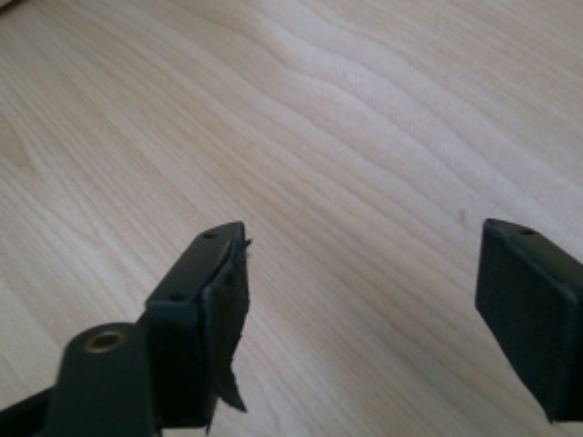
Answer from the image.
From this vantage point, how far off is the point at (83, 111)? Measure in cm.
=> 20.0 cm
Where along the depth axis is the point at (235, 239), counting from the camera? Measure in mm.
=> 93 mm
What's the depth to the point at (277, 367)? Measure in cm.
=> 15.5 cm
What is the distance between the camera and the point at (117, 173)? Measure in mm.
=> 188 mm
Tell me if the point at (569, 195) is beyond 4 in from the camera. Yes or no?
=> yes
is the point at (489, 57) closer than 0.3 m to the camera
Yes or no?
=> yes
